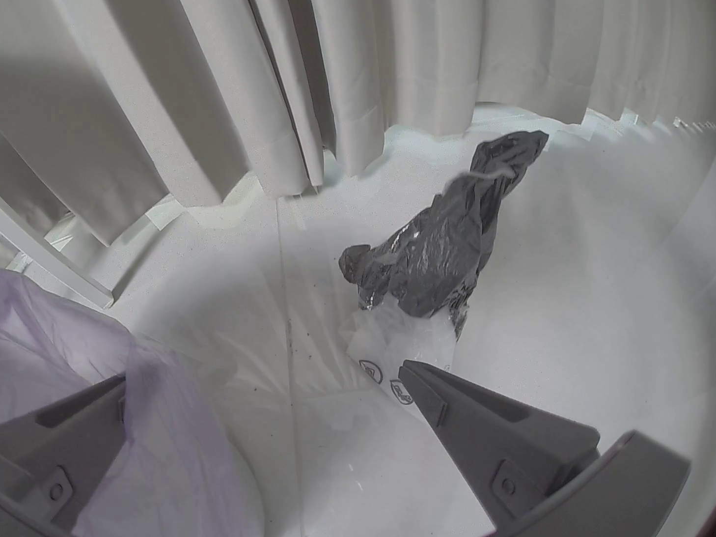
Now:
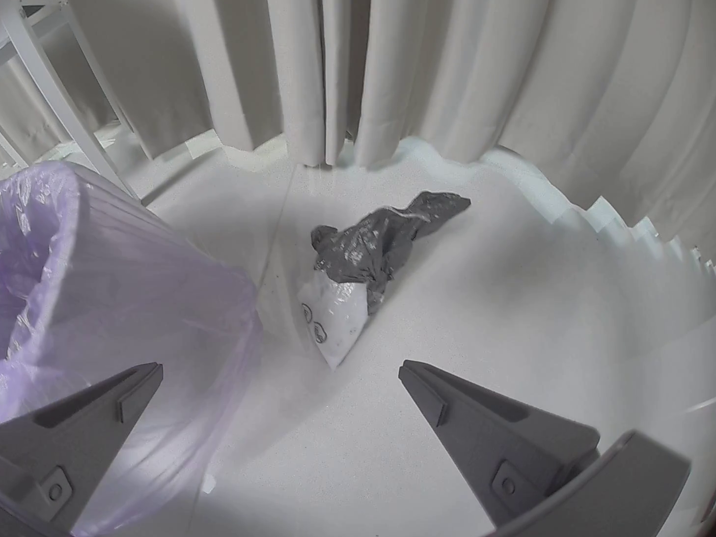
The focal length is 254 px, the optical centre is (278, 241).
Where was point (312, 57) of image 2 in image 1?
[260, 57]
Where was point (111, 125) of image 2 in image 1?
[65, 220]
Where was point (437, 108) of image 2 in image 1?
[405, 85]
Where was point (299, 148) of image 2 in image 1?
[275, 177]
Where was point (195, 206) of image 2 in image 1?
[175, 284]
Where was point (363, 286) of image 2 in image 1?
[445, 309]
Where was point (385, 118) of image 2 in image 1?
[363, 106]
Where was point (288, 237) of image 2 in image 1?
[300, 284]
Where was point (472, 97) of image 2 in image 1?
[439, 56]
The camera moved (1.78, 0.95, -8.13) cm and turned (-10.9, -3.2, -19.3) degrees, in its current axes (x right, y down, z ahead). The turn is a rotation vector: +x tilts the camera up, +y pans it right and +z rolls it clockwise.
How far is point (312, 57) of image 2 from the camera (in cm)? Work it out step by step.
In image 1: (260, 57)
Lens distortion: too large to triangulate
Depth ≈ 24.4 cm
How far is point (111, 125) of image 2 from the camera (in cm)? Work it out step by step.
In image 1: (65, 220)
Lens distortion: too large to triangulate
Depth ≈ 65.6 cm
